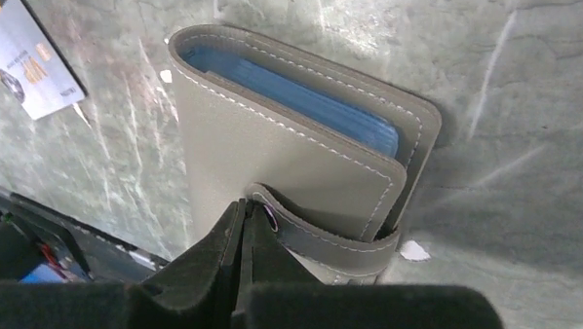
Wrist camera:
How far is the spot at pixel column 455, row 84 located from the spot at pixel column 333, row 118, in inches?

roughly 1.3 in

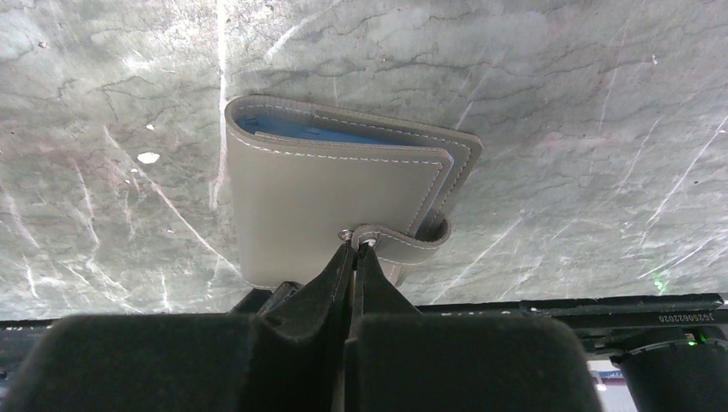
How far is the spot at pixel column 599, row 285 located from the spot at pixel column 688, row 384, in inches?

roughly 3.3 in

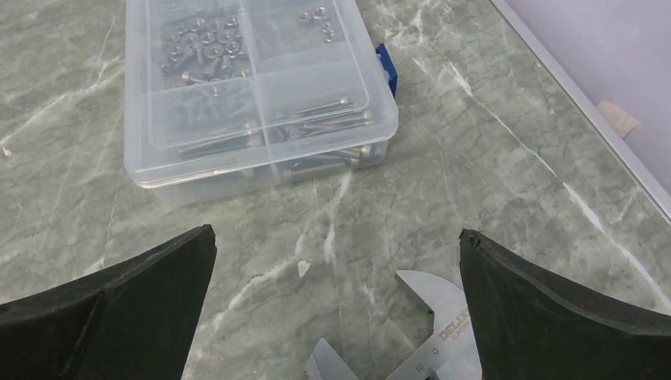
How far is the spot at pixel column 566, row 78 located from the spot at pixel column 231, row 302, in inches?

roughly 10.2 in

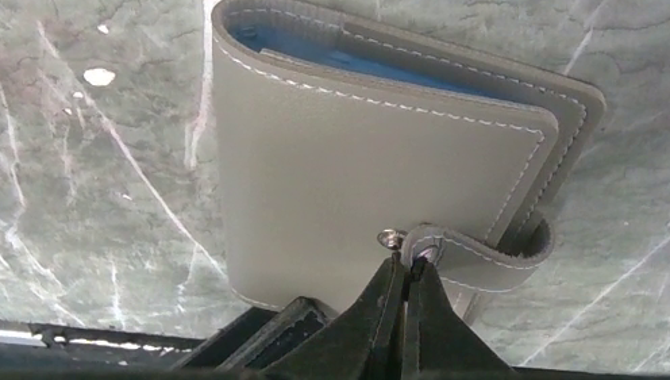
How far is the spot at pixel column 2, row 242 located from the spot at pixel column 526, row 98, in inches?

roughly 7.6 in

